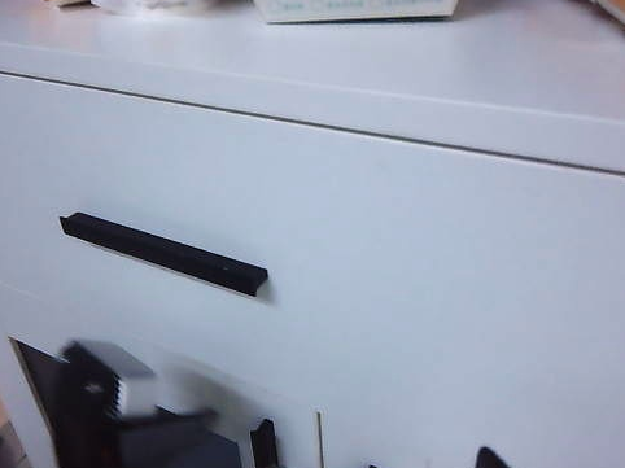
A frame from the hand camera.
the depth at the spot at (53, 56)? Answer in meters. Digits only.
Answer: 0.322
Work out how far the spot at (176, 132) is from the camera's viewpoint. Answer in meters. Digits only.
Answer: 0.301
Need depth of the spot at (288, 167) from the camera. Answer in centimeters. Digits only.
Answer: 27.6
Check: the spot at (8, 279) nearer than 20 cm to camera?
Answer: No.
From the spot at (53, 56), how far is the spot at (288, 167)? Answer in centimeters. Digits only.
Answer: 15.4
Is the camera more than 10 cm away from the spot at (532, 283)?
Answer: Yes.
